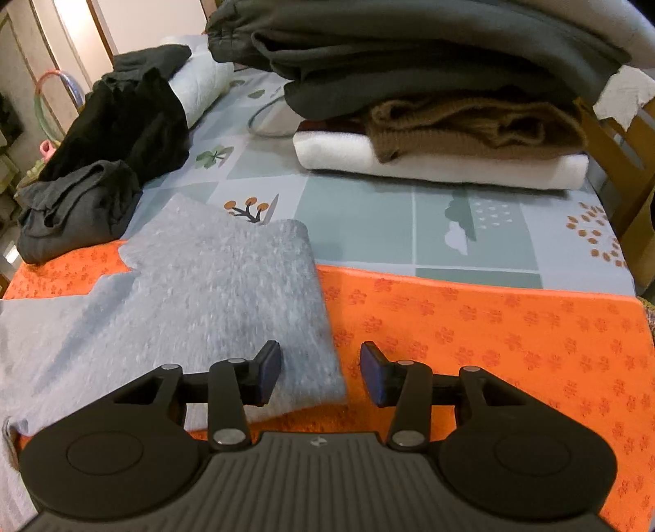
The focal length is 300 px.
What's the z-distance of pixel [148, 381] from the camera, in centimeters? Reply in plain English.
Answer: Measured from the camera, pixel [148, 381] is 7.7 cm away.
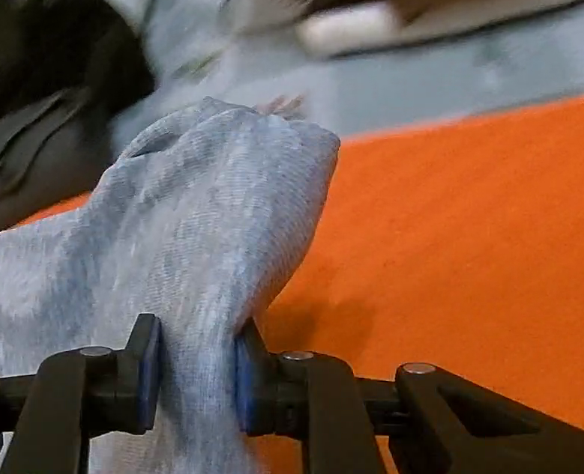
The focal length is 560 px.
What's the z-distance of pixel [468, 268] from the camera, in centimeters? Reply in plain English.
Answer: Measured from the camera, pixel [468, 268] is 30.4 cm away.
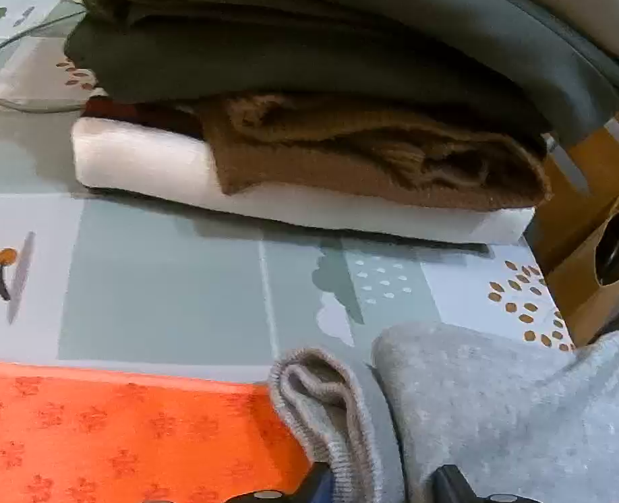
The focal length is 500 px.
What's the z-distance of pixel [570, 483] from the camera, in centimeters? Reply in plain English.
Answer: Measured from the camera, pixel [570, 483] is 16.4 cm away.
